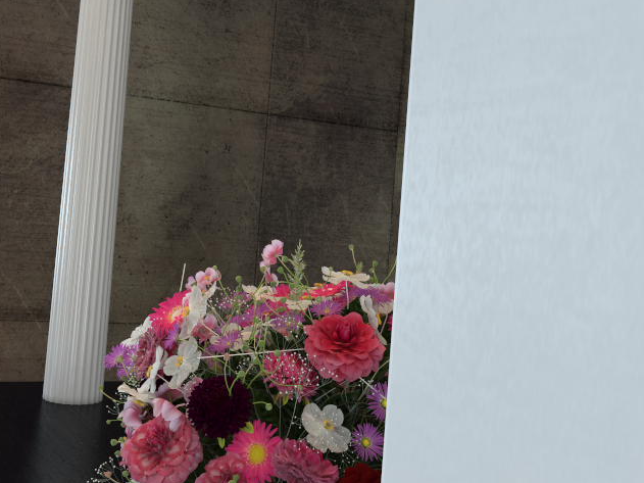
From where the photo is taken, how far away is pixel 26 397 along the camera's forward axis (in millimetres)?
2678

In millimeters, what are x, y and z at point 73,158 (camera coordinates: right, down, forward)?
(-737, -245, 2646)

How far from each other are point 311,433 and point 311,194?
133 inches

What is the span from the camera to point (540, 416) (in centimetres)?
28

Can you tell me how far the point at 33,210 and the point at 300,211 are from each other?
4.18ft

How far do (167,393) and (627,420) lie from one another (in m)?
1.03

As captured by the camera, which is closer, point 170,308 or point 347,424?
point 347,424

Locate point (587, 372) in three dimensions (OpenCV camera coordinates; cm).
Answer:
(8, 4, 27)

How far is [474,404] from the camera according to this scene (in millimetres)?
308

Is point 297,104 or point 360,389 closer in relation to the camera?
point 360,389

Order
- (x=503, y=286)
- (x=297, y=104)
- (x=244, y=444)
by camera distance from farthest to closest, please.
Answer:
(x=297, y=104) → (x=244, y=444) → (x=503, y=286)

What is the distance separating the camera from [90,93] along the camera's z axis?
2.63m

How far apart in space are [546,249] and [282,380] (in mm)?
829

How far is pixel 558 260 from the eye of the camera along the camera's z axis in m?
0.28

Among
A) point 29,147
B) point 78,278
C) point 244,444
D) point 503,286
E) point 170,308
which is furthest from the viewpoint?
point 29,147

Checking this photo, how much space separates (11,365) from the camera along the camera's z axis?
3764mm

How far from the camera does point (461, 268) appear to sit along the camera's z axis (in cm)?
32

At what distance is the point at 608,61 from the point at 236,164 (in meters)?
3.99

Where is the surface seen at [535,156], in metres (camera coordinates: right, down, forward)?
(0.07, -0.03, 0.29)

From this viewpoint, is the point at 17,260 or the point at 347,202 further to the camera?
the point at 347,202

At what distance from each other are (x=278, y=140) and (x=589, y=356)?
13.4 feet

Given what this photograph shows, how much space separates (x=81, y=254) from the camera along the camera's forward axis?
2640 millimetres

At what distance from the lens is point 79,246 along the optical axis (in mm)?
2637
